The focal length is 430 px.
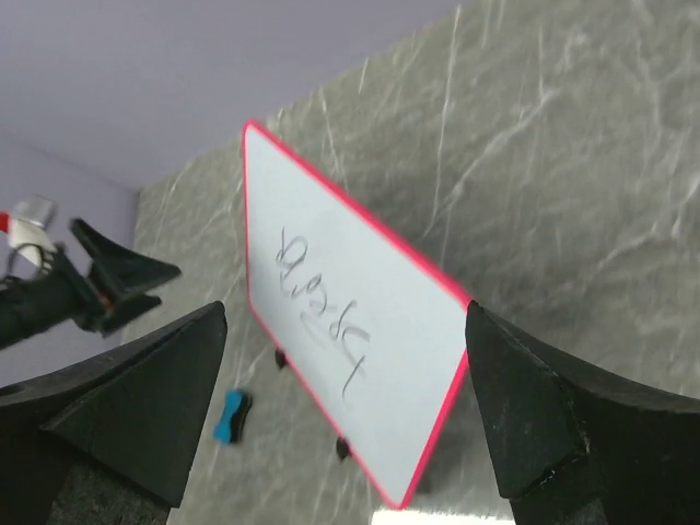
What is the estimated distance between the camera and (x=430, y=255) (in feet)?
1.65

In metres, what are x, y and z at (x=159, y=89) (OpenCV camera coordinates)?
(-0.332, -0.284, 0.708)

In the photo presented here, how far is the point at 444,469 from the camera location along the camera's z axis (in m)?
0.43

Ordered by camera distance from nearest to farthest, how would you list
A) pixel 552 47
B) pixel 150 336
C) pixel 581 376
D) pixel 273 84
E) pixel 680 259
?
1. pixel 581 376
2. pixel 150 336
3. pixel 680 259
4. pixel 552 47
5. pixel 273 84

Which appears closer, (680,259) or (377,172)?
(680,259)

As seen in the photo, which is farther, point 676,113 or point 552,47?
point 552,47

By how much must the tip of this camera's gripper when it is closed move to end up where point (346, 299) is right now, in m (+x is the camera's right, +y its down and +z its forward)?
(-0.006, 0.016, 0.236)

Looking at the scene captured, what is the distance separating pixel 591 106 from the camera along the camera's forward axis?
0.44m

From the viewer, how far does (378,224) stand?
0.32 m

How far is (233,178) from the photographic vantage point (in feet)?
2.54

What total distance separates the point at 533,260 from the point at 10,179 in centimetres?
92.5

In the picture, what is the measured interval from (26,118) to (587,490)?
992 millimetres

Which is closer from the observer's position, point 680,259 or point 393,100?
point 680,259

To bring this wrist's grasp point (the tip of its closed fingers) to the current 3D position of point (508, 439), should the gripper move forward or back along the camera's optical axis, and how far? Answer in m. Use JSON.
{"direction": "back", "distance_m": 0.044}

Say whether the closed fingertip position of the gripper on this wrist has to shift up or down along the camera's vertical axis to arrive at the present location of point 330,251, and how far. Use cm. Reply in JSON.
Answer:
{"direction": "up", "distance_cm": 2.7}

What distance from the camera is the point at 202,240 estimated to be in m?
0.78

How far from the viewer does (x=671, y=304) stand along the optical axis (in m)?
0.36

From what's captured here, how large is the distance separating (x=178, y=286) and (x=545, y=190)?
63.7cm

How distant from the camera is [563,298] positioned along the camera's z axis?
410mm

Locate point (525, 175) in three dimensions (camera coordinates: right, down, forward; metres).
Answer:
(0.180, -0.092, 0.464)

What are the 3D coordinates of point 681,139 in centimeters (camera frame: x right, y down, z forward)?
(29.5, -11.0, 38.8)

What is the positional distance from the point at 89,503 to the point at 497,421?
0.305 feet

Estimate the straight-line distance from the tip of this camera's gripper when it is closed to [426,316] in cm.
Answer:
16.0

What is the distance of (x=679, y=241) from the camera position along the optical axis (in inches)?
14.51

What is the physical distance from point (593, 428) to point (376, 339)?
0.30m

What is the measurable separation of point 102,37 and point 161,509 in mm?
715

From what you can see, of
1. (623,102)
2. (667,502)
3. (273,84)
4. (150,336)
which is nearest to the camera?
(667,502)
